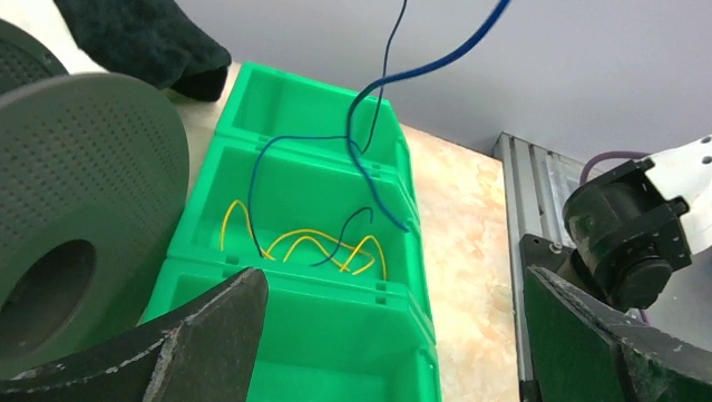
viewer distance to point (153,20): 0.40 metres.
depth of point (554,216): 0.55 metres.
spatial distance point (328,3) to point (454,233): 0.34 metres.
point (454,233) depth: 0.48 metres.
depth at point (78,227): 0.21 metres.
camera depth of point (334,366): 0.32 metres.
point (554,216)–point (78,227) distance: 0.49 metres.
